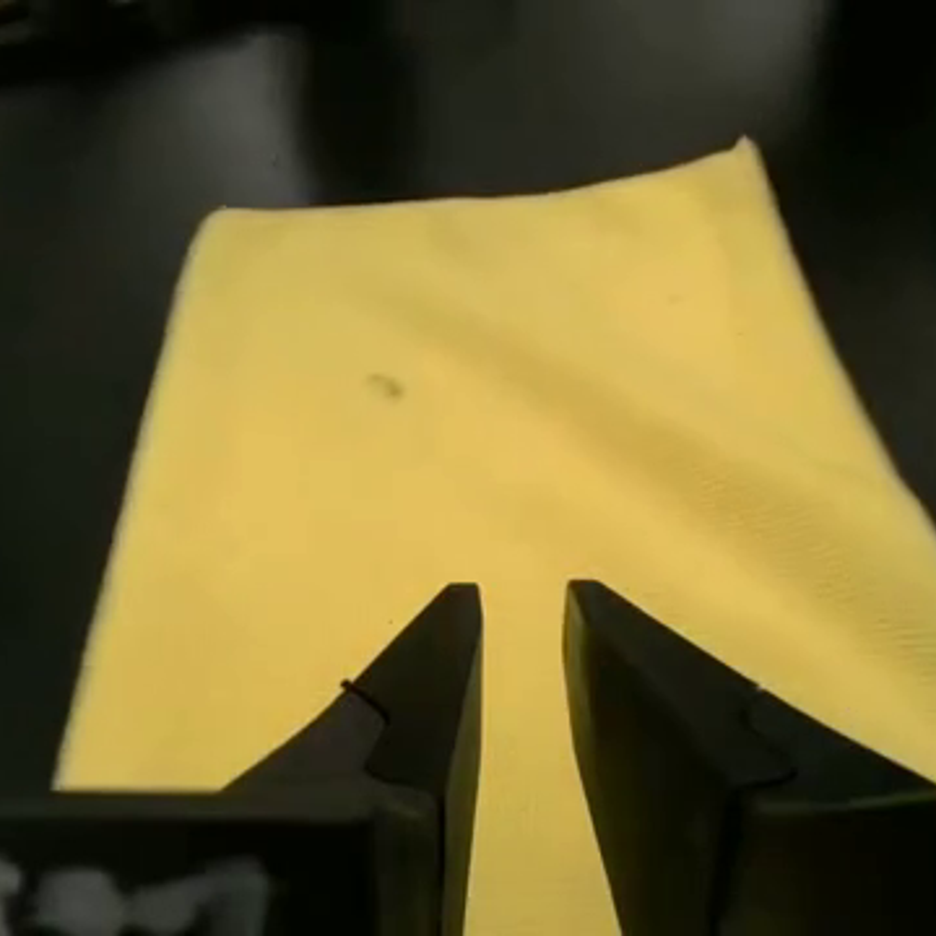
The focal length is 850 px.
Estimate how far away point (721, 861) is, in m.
0.060
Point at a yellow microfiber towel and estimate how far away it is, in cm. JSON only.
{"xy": [505, 393], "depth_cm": 24.6}
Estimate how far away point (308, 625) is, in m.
0.203
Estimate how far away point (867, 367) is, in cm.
24.1
